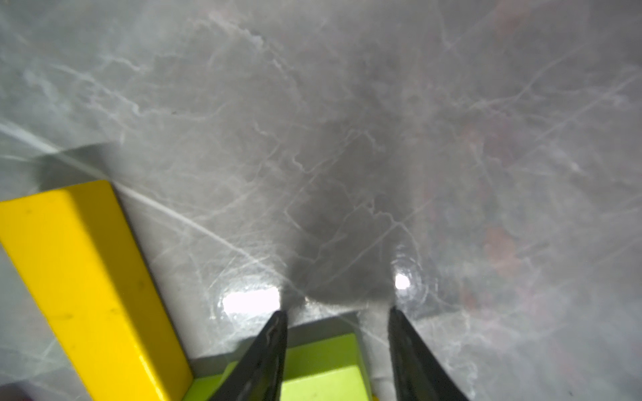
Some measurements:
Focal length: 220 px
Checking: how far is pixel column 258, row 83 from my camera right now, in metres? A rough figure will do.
0.08 m
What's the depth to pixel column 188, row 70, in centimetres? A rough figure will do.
8 cm
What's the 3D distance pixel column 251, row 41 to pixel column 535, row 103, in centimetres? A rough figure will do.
10 cm
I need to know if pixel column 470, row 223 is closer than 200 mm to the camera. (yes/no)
Yes
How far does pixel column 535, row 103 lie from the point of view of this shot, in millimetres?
79 mm
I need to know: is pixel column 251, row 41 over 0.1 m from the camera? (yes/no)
No
